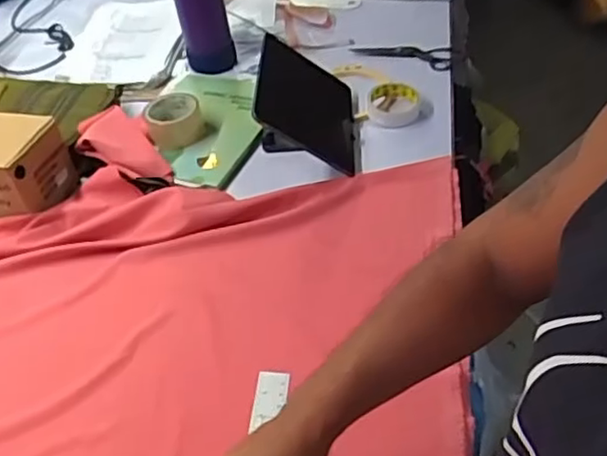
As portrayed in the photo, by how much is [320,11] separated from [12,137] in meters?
0.694

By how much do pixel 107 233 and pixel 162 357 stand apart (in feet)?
0.798

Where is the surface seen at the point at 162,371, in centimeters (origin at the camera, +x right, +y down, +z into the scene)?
(-15.9, 16.1, 73.1)

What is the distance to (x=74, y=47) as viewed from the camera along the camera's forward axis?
1353 millimetres

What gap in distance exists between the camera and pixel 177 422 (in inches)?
27.27

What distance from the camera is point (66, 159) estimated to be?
0.978 m

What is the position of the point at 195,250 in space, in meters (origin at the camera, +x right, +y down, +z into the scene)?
(-0.145, 0.030, 0.871)

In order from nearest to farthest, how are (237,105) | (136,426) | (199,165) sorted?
1. (136,426)
2. (199,165)
3. (237,105)

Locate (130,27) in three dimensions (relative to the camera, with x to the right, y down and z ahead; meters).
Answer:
(-0.361, -0.418, 1.351)

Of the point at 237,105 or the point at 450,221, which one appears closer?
the point at 450,221

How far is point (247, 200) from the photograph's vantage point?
2.976 feet

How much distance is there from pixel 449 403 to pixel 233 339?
0.836 feet

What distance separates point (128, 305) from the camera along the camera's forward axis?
0.816m

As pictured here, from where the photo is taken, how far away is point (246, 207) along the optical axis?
35.42 inches

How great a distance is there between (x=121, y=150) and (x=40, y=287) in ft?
0.791

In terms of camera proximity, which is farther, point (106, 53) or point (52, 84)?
point (106, 53)

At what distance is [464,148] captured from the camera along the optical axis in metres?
1.423

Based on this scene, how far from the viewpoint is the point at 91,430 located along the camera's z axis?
0.693 metres

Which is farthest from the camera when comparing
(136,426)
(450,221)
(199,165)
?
(199,165)

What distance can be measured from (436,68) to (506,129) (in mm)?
670

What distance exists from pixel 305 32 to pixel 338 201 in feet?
1.714

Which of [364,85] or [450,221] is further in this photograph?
[364,85]

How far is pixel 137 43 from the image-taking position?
1.316m
